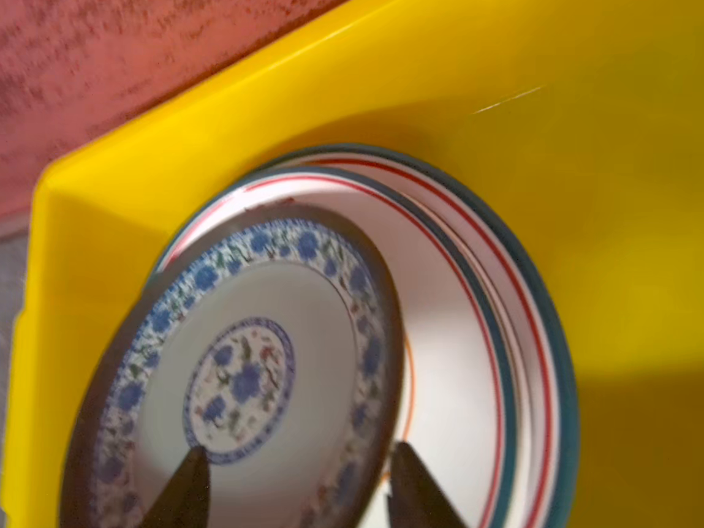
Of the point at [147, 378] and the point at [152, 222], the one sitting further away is the point at [152, 222].
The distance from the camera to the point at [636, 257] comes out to 20 cm.
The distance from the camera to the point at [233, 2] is 20 cm.
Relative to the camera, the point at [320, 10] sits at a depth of 22 cm.
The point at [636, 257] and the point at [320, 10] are 19 cm apart.
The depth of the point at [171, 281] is 19 cm.
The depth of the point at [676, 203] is 20 cm.
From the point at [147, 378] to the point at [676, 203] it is 25 cm.
